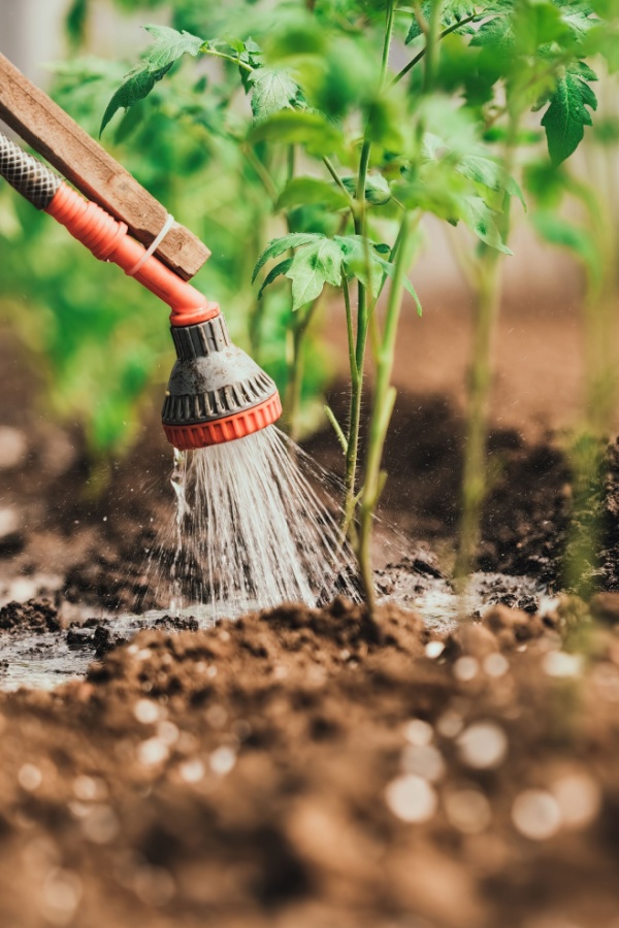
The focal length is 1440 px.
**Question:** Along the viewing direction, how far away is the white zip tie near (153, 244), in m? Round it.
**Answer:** From where the picture was taken, the white zip tie near (153, 244) is about 0.71 m away.

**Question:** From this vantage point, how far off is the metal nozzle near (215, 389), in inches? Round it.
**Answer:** The distance between the lens and the metal nozzle near (215, 389) is 28 in.

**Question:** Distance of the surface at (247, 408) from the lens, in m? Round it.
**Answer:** In camera coordinates, the surface at (247, 408) has a depth of 0.71 m.

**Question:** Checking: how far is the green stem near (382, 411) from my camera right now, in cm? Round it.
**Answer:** From the viewpoint of this photo, the green stem near (382, 411) is 66 cm away.

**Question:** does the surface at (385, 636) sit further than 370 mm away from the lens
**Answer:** Yep

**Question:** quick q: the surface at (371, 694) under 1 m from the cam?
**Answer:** Yep

